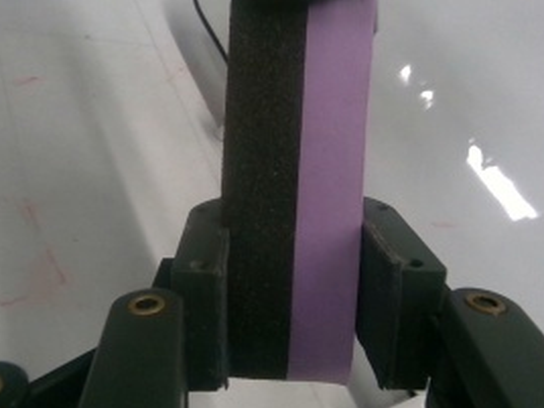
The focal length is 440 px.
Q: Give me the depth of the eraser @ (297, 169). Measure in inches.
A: About 3.5 inches
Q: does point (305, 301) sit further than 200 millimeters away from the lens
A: No
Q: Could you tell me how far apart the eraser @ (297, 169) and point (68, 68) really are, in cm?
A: About 19.6 centimeters
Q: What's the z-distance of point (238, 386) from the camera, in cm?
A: About 17.5 centimeters
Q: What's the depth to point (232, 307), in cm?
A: About 9.0 centimeters
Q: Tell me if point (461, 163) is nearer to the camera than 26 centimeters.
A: Yes
